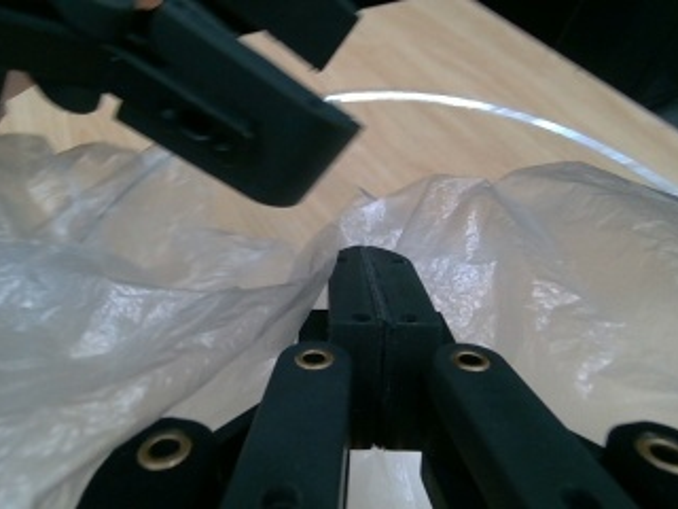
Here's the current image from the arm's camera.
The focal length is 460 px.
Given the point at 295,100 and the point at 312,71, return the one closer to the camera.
The point at 295,100

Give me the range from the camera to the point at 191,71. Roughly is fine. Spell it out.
Three inches

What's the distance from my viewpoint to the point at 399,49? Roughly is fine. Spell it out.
Nineteen inches

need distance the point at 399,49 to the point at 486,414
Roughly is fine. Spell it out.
Nineteen inches

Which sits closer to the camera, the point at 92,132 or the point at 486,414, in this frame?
The point at 486,414

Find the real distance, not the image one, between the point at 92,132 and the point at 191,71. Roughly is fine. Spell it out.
Fourteen inches

